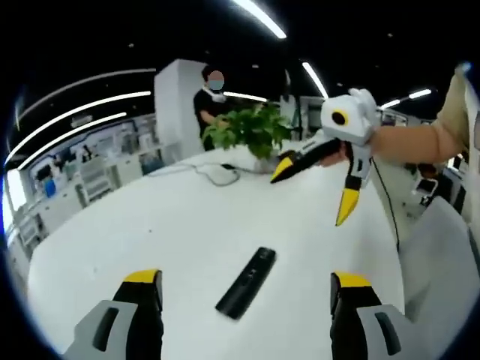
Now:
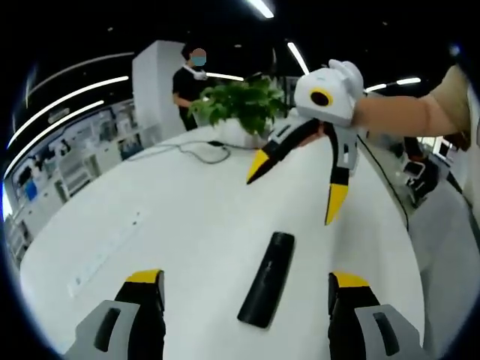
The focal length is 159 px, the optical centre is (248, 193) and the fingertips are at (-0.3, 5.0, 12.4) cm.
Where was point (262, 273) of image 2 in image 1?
[243, 278]
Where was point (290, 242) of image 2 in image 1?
[271, 256]
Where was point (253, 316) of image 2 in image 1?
[228, 308]
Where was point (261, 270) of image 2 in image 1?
[241, 276]
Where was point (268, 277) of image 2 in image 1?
[247, 281]
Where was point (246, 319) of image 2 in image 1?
[223, 311]
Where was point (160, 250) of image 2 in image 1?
[166, 255]
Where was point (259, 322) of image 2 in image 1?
[231, 314]
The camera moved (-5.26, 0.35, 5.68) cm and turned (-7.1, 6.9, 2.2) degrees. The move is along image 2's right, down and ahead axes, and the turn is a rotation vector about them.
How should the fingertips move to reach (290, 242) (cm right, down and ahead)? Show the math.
Match in image 1: (271, 256)
Lens distortion: small
Corrected for the turn = (271, 256) rotated by (7.1, -6.9, -2.2) degrees = (253, 233)
Shift in x = 253 - 290 = -37 px
Pixels from centre = 253 - 248 = 5 px
Depth = (focal length * move right - pixels from centre * move ahead) / shift = (159 * (-5.26) - 5 * 5.68) / (-37) = (-836.34 - 28.4) / (-37) = -864.74 / (-37) = 23.4 cm
Right of the camera ~ 6.7 cm
Down from the camera ~ 7.7 cm
From the fingertips = (right, down, depth) - fingertips = (6.7, 7.7, 23.4) - (-0.3, 5.0, 12.4) = (7.0, 2.7, 11.0) cm
Between the fingers? no
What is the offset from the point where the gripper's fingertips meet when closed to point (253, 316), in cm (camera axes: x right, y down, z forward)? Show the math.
Match in image 1: (228, 308)
Lens distortion: too large to triangulate
Depth by eye ~ 14.5 cm
Right of the camera ~ 0.7 cm
Down from the camera ~ 14.4 cm
From the fingertips = (right, down, depth) - fingertips = (0.7, 14.4, 14.5) - (-0.3, 5.0, 12.4) = (1.0, 9.4, 2.1) cm
Between the fingers? no
